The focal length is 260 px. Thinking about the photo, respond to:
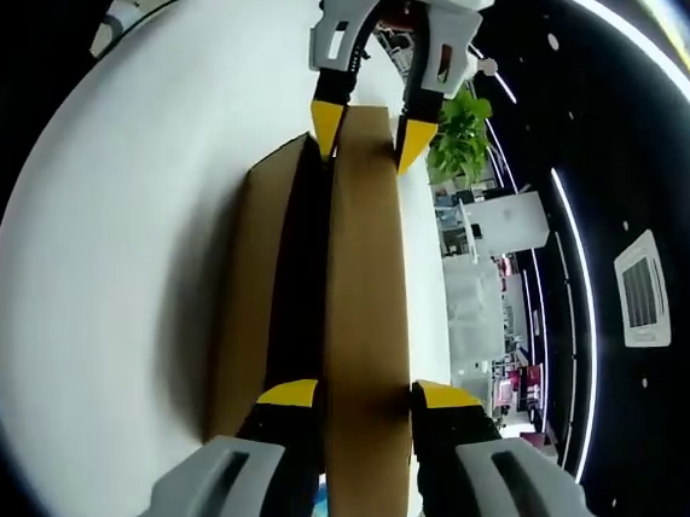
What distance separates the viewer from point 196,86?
0.207 meters

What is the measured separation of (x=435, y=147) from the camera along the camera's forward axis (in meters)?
0.588

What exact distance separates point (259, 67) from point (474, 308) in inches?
45.28

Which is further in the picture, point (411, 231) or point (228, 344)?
point (411, 231)

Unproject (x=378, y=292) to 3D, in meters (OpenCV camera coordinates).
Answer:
(0.017, 0.017, 0.124)

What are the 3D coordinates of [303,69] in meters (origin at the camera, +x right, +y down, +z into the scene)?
(-0.087, -0.381, 0.406)

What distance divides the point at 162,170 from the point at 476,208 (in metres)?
5.632

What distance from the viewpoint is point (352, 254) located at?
133mm

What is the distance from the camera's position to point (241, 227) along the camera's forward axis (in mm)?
225

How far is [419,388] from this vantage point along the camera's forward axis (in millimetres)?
95

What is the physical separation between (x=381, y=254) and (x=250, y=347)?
4.06 inches

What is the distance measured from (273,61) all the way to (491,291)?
3.794ft

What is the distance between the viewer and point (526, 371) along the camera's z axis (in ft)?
8.186

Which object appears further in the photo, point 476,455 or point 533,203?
point 533,203

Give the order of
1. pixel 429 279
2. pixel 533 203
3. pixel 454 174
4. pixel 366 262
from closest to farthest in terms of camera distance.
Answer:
1. pixel 366 262
2. pixel 454 174
3. pixel 429 279
4. pixel 533 203

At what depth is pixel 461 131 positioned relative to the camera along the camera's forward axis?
557 millimetres

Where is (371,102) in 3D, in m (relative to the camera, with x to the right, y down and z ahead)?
(0.078, -0.499, 0.701)

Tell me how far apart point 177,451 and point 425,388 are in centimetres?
20.1

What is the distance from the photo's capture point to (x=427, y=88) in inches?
5.31

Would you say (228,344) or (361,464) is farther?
(228,344)

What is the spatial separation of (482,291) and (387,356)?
1110 mm

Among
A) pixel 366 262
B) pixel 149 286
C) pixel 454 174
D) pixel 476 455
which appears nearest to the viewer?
pixel 476 455

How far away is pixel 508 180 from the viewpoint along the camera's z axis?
4477 mm
